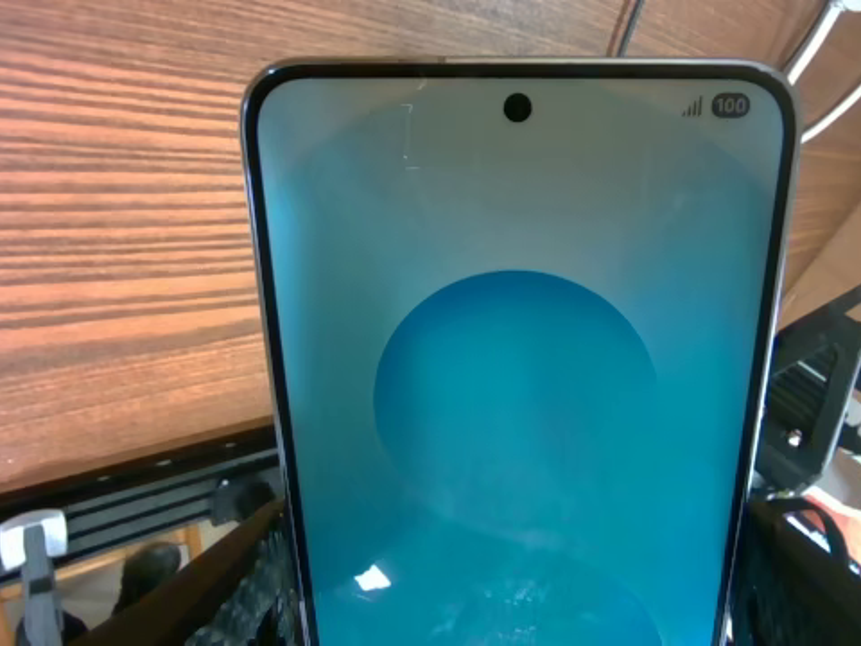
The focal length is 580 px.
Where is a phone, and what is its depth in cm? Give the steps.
Position in the image: (519, 212)
Endpoints: (269, 352), (765, 352)
Apparent size = 765 - 269 = 496 px
Actual size ≈ 7.2 cm
Depth = focal length · actual size / apparent size = 580 · 7.2 / 496 = 8.4 cm
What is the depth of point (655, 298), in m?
0.08
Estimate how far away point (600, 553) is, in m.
0.09
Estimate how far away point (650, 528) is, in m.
0.09
